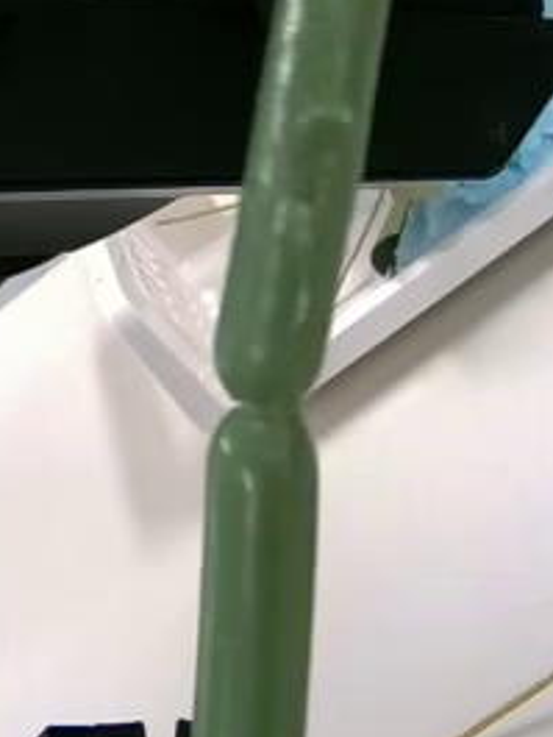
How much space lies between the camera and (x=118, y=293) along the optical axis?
591mm

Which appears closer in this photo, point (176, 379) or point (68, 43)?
point (68, 43)

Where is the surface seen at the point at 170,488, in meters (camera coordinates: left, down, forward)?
(0.063, 0.068, 0.648)

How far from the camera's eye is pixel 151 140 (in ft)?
0.365

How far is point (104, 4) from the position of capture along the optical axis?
0.345 ft

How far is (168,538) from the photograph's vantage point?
61.6cm

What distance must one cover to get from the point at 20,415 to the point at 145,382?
130 millimetres

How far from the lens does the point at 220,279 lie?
772 millimetres

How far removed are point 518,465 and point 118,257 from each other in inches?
10.21

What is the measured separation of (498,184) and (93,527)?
309 millimetres

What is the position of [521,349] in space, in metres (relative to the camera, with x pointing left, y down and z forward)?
(-0.119, -0.012, 0.563)

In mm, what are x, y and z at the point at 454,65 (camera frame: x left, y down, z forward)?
(-20, -35, 125)

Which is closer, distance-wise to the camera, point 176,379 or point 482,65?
point 482,65

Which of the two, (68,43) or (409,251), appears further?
(409,251)

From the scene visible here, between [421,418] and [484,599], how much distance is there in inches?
4.66

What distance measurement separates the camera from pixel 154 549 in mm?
619

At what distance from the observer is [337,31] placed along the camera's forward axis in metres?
0.074

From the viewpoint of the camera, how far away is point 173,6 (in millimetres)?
109

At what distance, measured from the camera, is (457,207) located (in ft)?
2.009

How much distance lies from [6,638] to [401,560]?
0.834 feet

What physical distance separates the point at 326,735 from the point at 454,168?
38.0 centimetres
